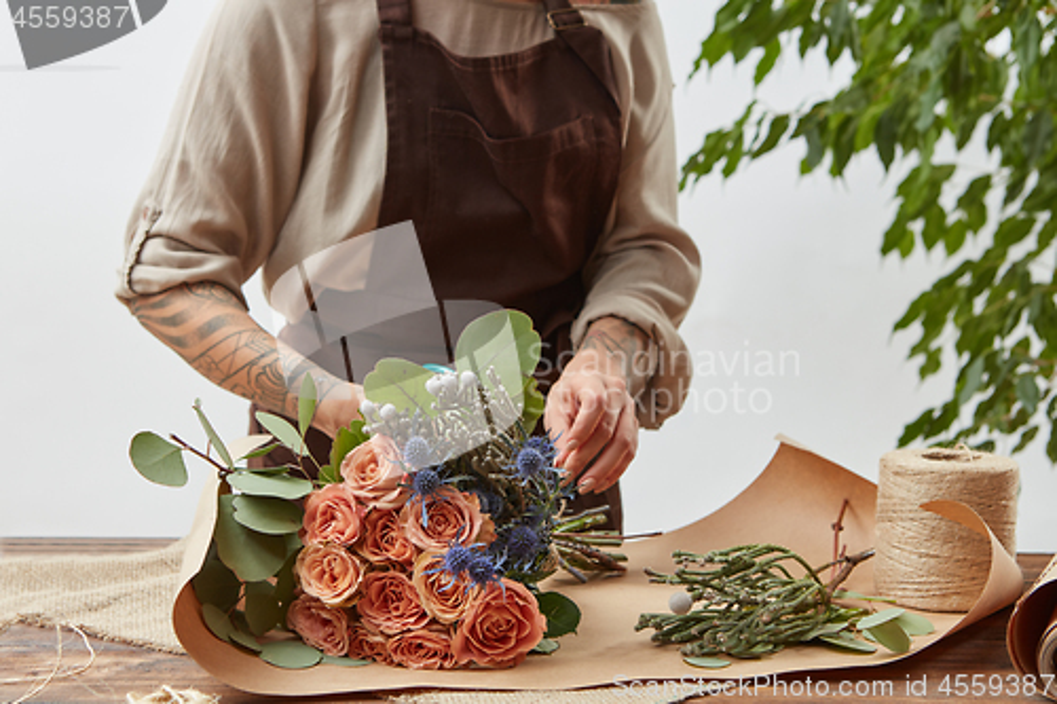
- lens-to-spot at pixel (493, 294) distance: 136.1 centimeters.
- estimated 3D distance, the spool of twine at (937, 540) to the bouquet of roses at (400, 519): 49.5 centimeters.
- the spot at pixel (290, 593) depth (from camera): 102.4 centimeters.
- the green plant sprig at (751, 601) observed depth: 105.7 centimeters.
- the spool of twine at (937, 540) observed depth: 112.0 centimeters.
